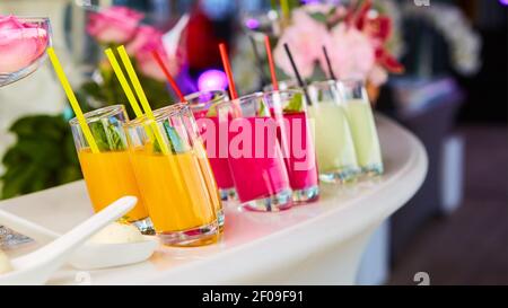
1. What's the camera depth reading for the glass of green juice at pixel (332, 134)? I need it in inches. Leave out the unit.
50
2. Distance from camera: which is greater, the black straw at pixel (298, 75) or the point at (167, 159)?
black straw at pixel (298, 75)
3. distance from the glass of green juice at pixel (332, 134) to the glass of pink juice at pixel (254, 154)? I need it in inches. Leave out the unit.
5
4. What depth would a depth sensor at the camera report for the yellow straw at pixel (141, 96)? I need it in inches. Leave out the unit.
41
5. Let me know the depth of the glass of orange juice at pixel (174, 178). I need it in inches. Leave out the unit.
41
